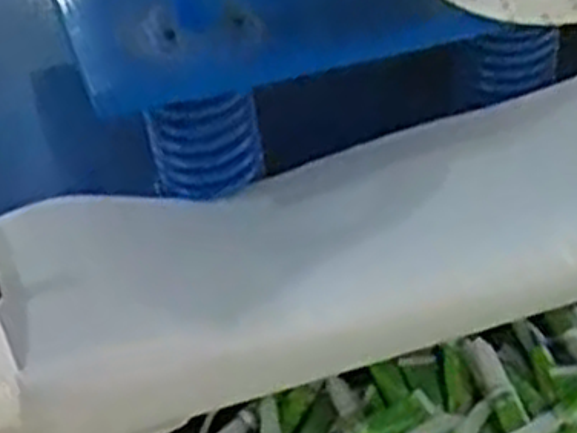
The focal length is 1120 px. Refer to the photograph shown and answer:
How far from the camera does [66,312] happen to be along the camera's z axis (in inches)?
16.36

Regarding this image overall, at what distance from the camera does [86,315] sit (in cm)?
41.8

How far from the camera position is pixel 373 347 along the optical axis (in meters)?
0.453

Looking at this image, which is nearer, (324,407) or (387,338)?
(387,338)

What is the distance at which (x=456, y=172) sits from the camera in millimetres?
460

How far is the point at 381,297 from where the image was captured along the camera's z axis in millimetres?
444

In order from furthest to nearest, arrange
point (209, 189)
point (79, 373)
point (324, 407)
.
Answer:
1. point (324, 407)
2. point (209, 189)
3. point (79, 373)

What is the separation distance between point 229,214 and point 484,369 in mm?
188

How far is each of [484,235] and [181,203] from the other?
0.124m

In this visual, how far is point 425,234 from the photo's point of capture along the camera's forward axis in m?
0.449

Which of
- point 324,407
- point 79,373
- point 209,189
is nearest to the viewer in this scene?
point 79,373

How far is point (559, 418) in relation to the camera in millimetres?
530

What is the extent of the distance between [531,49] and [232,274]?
0.552 feet

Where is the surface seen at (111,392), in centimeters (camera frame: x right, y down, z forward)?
(-6.7, 6.6, 42.4)

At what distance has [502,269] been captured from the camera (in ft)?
1.488

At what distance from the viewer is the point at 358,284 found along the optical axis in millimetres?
443

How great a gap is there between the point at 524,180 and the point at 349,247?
81 mm

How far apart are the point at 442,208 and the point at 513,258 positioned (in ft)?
0.116

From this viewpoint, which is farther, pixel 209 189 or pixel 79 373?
pixel 209 189

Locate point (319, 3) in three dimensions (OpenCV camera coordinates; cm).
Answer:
(1.5, -10.4, 54.4)

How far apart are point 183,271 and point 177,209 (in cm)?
3.2

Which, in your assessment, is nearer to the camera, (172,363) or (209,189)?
(172,363)

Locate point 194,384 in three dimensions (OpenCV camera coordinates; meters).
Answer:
(-0.037, 0.065, 0.437)
